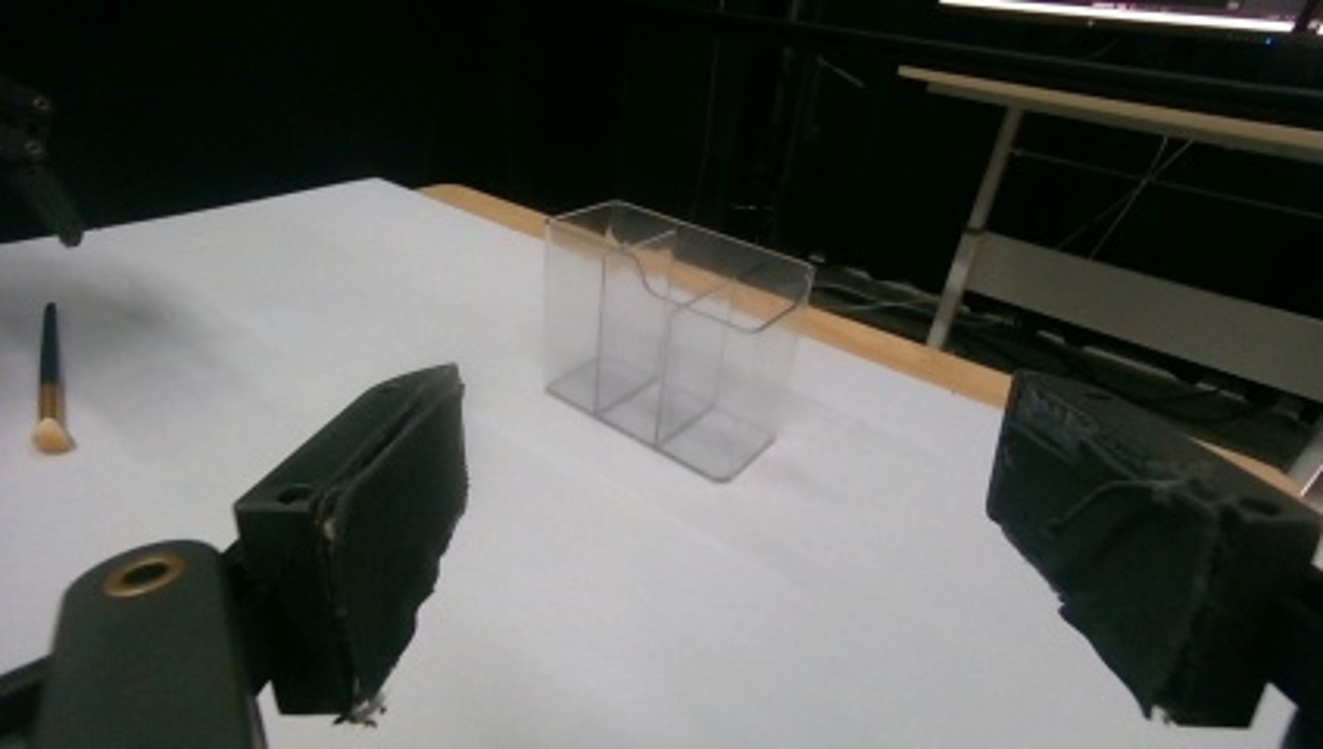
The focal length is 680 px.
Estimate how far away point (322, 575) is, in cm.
6.3
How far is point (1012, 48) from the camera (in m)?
1.454
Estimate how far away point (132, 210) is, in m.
1.053
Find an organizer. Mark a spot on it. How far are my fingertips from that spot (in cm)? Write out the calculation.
Where the fingertips would meet: at (713, 413), depth ≈ 11.2 cm
Organizer: at (712, 354), depth ≈ 30.7 cm
Forward = object depth - fingertip depth = 30.7 - 11.2 = 19.5 cm
Right of the fingertips ≈ 1.5 cm
Down from the fingertips ≈ -1.5 cm
Straight-line distance = √(forward² + right² + down²) = √(19.5² + 1.5² + (-1.5)²) = 19.6 cm
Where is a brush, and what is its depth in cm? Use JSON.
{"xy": [51, 441], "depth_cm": 30.5}
